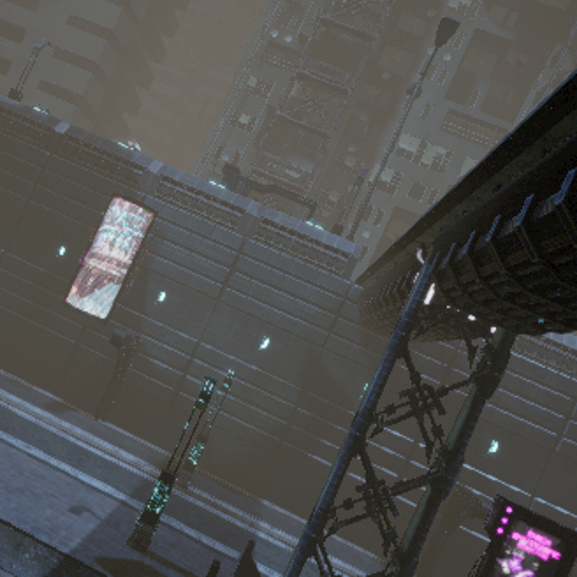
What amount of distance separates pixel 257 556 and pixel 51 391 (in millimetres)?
15044

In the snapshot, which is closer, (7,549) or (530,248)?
(530,248)

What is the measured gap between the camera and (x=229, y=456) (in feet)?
94.1

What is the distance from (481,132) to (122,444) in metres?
36.1

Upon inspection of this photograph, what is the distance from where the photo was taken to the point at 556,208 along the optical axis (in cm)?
849

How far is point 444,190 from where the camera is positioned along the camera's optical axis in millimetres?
44931

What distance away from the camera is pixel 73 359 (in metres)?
29.1

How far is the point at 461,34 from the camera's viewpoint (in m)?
46.4

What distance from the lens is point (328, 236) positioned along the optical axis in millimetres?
30635

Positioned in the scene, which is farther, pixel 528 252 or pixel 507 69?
pixel 507 69

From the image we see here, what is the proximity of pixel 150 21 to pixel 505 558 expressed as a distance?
2035 inches

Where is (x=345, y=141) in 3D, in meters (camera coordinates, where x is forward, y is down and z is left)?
(45.24, -11.32, -4.13)

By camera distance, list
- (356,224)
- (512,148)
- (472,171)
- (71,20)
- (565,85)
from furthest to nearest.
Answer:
(71,20) > (356,224) > (472,171) > (512,148) > (565,85)

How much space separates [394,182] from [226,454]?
26.0 meters

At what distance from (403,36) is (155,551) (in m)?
42.1

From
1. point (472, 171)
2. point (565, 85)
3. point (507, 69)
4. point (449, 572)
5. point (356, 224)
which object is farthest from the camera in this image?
point (507, 69)

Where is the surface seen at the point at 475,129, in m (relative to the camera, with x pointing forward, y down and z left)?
(46.58, -12.23, -14.13)

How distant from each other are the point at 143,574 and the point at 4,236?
71.7 feet

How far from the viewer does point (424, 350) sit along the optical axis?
2931 cm

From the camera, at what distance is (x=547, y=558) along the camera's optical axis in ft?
53.5

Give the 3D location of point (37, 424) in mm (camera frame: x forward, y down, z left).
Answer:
(22813, 5890, 10837)

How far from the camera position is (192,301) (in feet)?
96.9

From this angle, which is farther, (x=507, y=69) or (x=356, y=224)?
(x=507, y=69)
